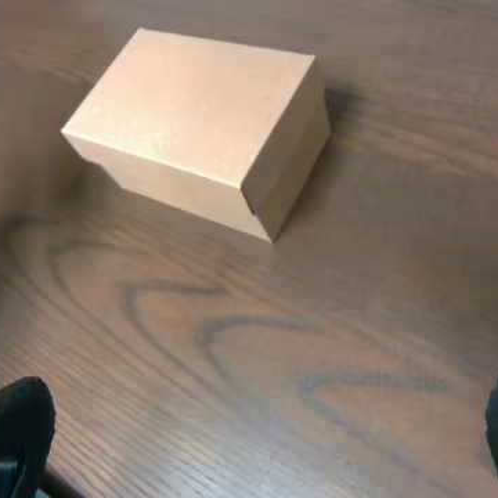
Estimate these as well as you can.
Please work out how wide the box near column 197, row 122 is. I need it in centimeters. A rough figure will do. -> 21 centimeters.
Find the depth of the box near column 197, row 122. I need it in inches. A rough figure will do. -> 14 inches.
